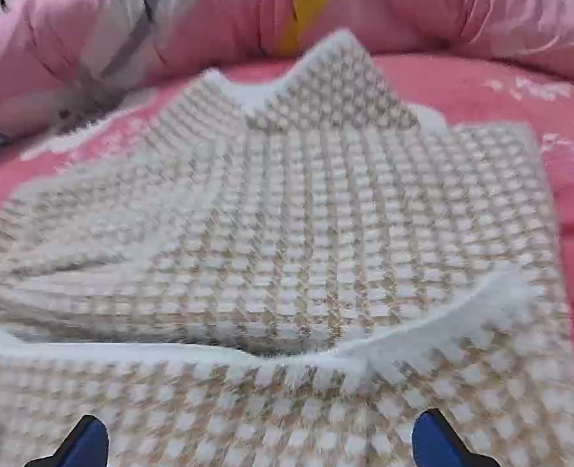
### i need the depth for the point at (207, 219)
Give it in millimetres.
223 millimetres

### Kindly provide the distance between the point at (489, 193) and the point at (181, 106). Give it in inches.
11.4 inches

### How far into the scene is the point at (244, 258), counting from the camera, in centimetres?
20.3 centimetres

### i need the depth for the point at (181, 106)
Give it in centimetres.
37.6 centimetres

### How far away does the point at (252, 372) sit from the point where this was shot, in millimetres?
154 millimetres

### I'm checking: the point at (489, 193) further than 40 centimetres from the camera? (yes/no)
no

